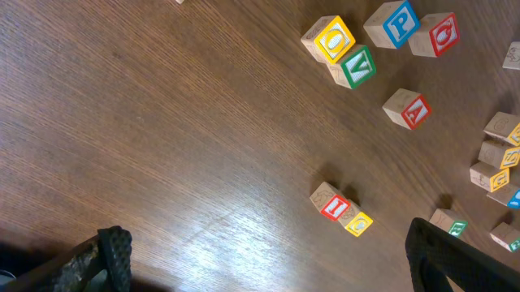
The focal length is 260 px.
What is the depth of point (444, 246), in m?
0.070
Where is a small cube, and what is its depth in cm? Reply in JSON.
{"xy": [447, 220], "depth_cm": 38.8}
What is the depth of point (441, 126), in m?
0.342
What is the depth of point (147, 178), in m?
0.272
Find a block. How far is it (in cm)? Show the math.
Pixel: (407, 109)
Edges: (393, 94), (421, 122)
Size in pixels = sqrt((421 - 393)**2 + (122 - 94)**2) = 40 px
Physical size ~ 4.2 cm
Distance = focal length * physical size / size in pixels = 260 * 4.2 / 40 = 27.3 cm
